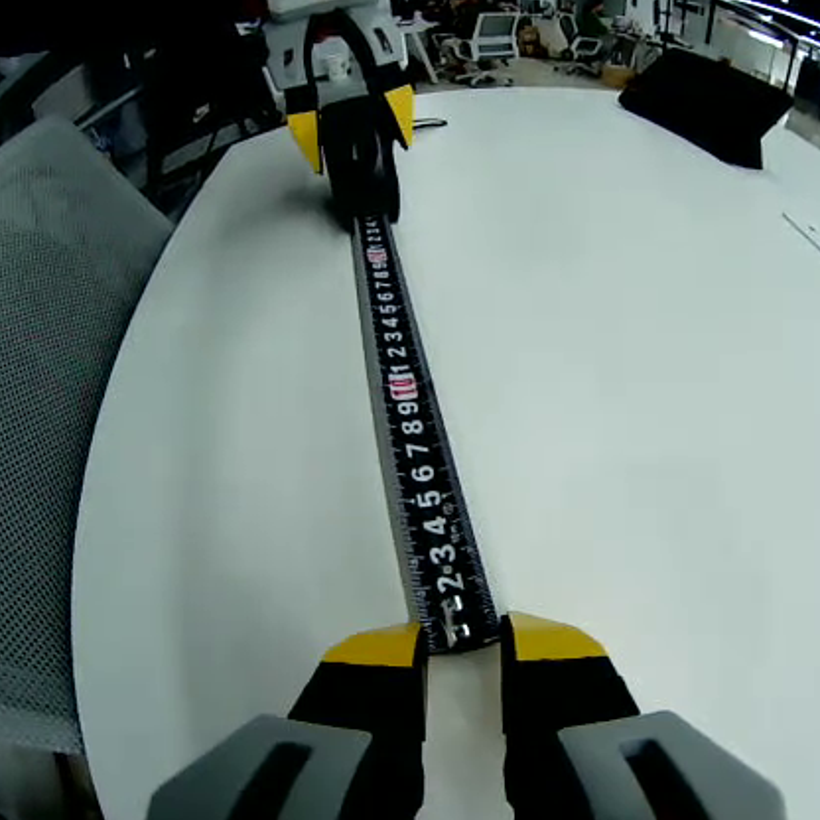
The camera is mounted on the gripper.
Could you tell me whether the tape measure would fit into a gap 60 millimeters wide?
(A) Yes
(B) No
A

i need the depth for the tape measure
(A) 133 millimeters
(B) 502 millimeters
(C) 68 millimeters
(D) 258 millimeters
A

